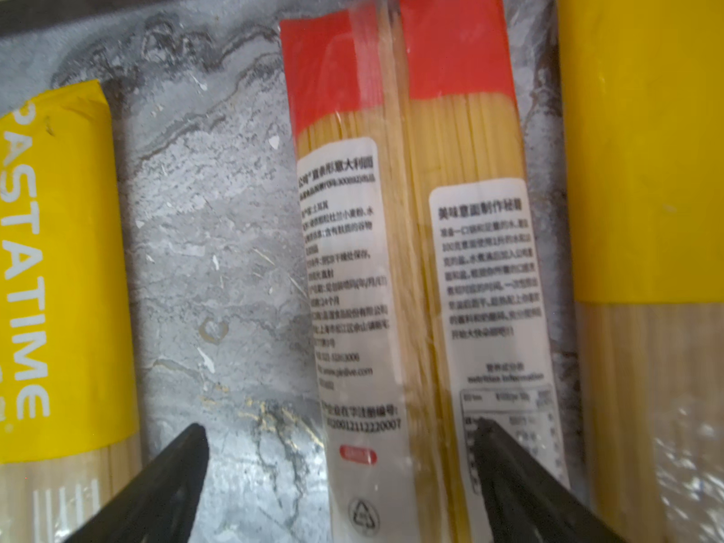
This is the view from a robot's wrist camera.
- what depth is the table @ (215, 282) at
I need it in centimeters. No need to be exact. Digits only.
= 13
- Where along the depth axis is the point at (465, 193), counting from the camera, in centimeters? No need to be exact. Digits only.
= 10
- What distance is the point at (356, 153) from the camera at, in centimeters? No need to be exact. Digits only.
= 10
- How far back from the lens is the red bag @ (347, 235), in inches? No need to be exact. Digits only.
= 4
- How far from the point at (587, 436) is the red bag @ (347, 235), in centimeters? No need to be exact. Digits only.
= 11
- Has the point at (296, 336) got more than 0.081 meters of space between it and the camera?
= Yes.
